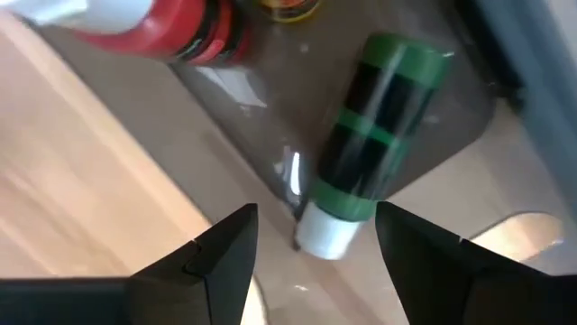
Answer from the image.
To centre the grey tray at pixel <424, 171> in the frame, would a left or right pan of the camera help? right
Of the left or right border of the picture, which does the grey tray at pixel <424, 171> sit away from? left
